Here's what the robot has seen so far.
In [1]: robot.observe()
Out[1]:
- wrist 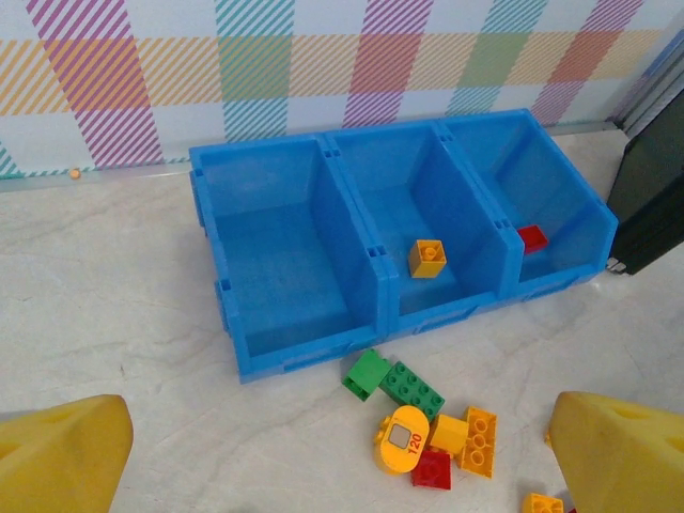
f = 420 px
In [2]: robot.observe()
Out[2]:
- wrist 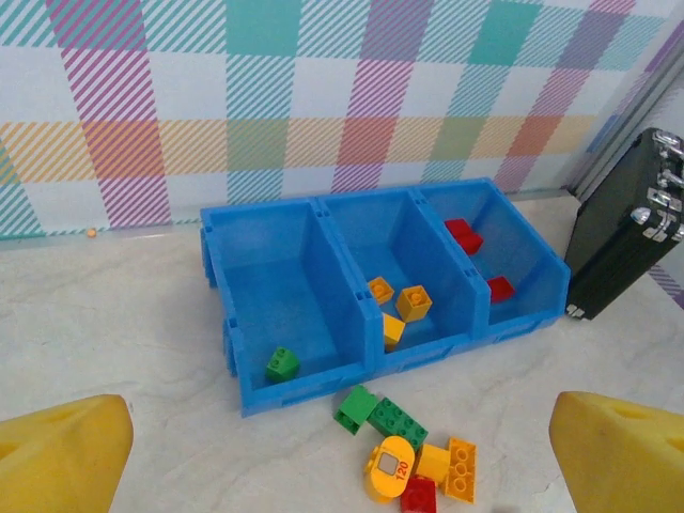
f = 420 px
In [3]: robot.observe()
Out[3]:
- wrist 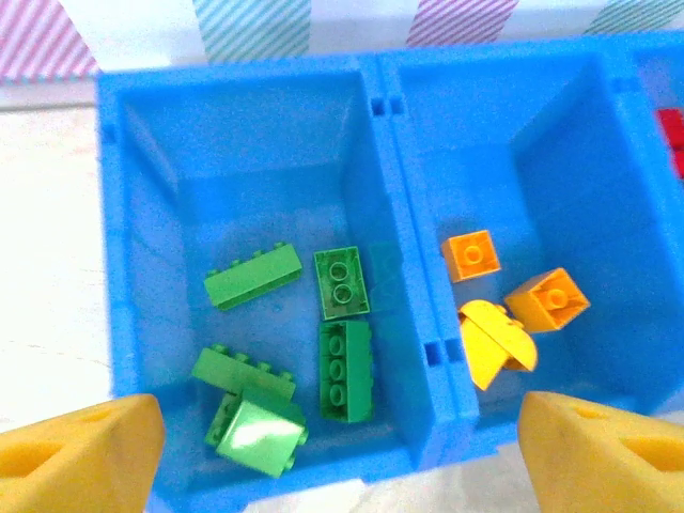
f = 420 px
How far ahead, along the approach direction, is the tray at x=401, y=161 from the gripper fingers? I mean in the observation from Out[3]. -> 0.156 metres.
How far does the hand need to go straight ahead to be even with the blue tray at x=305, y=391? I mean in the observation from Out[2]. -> 0.283 metres.
